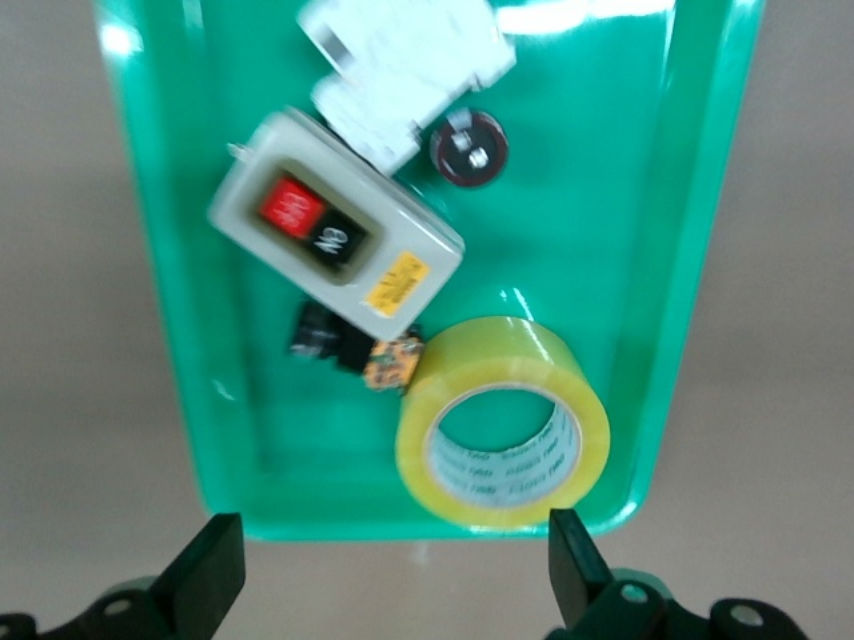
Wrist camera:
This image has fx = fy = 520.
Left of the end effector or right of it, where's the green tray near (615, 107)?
right
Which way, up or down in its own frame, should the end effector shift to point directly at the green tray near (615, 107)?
up
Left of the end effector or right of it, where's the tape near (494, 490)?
right
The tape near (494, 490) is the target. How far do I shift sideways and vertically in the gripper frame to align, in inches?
right: 1.8 inches, down: 1.7 inches
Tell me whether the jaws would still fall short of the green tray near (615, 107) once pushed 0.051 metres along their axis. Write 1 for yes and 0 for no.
1
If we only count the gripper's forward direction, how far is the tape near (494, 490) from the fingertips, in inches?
5.1 inches
